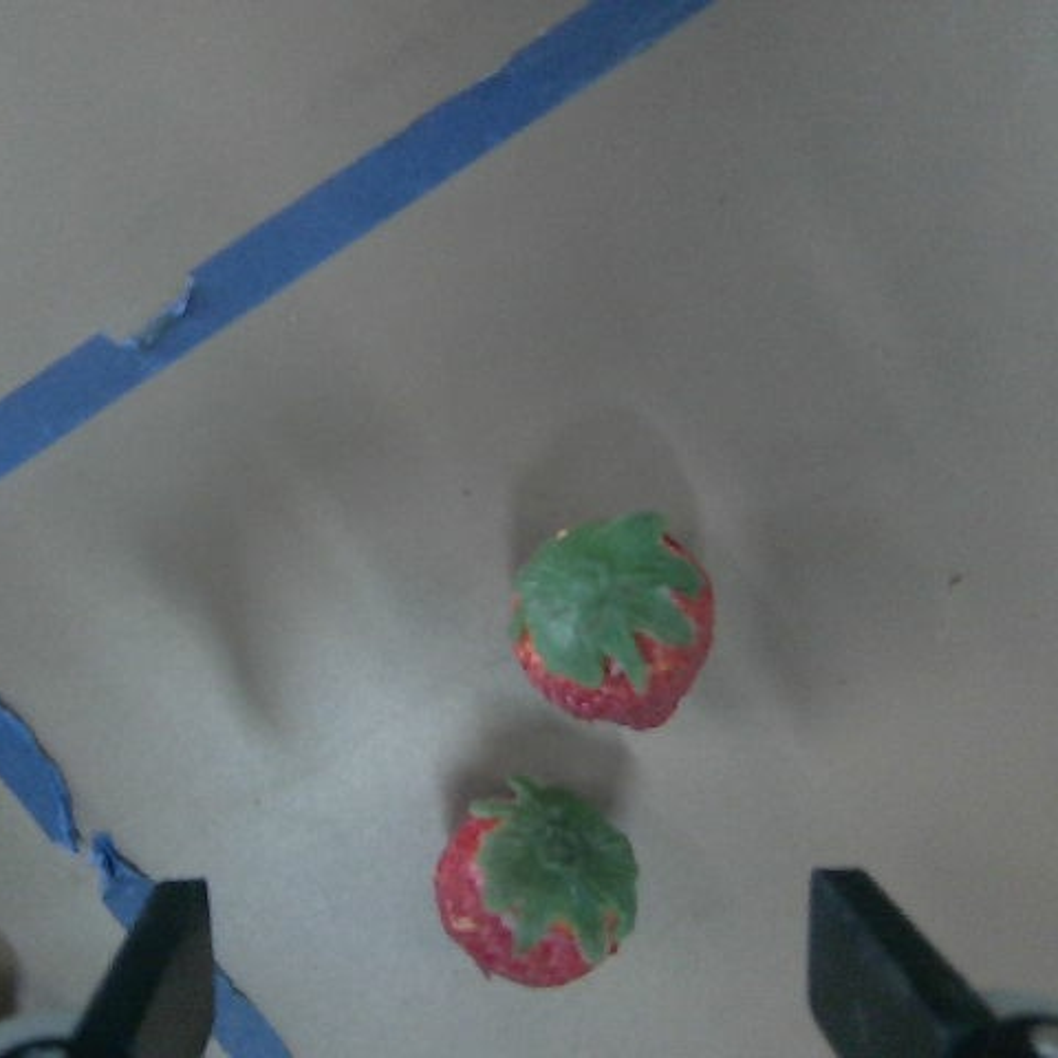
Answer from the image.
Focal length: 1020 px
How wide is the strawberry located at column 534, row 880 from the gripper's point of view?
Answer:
30 mm
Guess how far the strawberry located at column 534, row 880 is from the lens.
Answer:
159 mm
